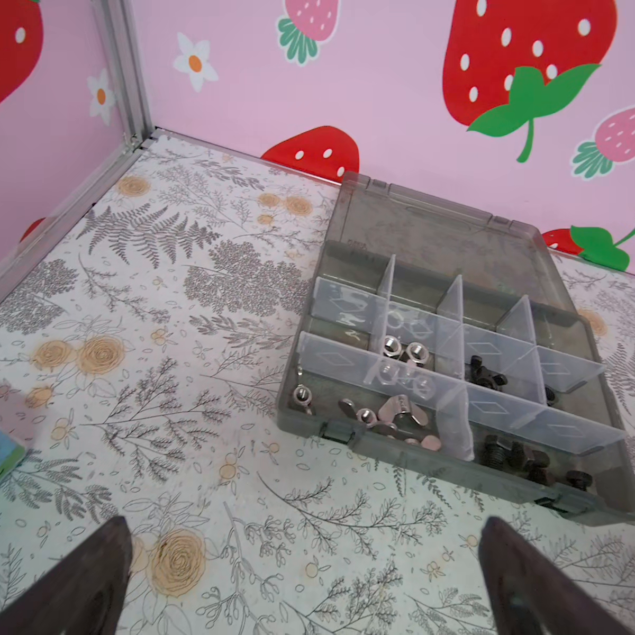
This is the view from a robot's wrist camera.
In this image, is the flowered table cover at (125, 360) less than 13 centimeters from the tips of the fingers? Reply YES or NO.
NO
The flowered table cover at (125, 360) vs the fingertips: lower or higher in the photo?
higher
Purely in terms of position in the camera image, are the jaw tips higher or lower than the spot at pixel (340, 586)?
higher
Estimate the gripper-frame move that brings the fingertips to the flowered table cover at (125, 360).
left by 16.5 centimeters / down by 8.2 centimeters / forward by 22.6 centimeters
